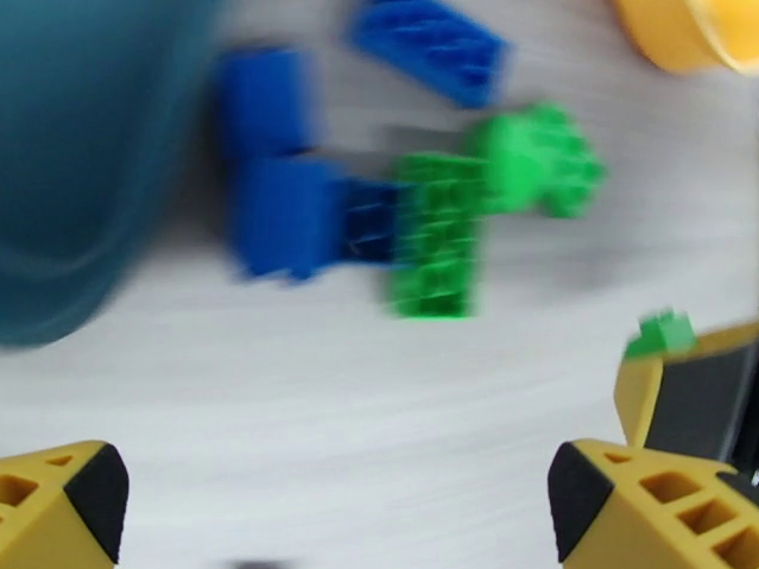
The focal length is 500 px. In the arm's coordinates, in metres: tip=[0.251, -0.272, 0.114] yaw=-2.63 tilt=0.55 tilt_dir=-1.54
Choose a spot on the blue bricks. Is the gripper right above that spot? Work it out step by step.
Blue bricks: at (290, 213)
Spot straight below the gripper: (251, 365)
Gap right in the image: about 0.009 m
Gap up in the image: about 0.058 m
Image right, in the arm's axes = (cos(yaw), sin(yaw)) = (cos(-2.63), sin(-2.63)) = (-0.872, -0.490)
Image up, in the arm's axes = (-sin(yaw), cos(yaw)) = (0.490, -0.872)
Move = gap right * image right + gap up * image up = 0.009 * (-0.872, -0.490) + 0.058 * (0.490, -0.872) = (0.021, -0.055) m
Goal = tip + move = (0.251, -0.272) + (0.021, -0.055) = (0.272, -0.327) m
Length of the move = sqrt(0.021^2 + (-0.055)^2) = 0.059 m
Lined up (within 0.02 m)? 0.059 >= 0.02, so no
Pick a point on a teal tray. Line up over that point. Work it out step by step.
Teal tray: at (10, 108)
Spot straight below the gripper: (251, 365)
Gap right in the image: about -0.101 m
Gap up in the image: about 0.102 m
Image right, in the arm's axes = (cos(yaw), sin(yaw)) = (cos(-2.63), sin(-2.63)) = (-0.872, -0.490)
Image up, in the arm's axes = (-sin(yaw), cos(yaw)) = (0.490, -0.872)
Move = gap right * image right + gap up * image up = -0.101 * (-0.872, -0.490) + 0.102 * (0.490, -0.872) = (0.138, -0.039) m
Goal = tip + move = (0.251, -0.272) + (0.138, -0.039) = (0.389, -0.311) m
Length of the move = sqrt(0.138^2 + (-0.039)^2) = 0.143 m
Already lined up (within 0.02 m)? 0.143 >= 0.02, so no
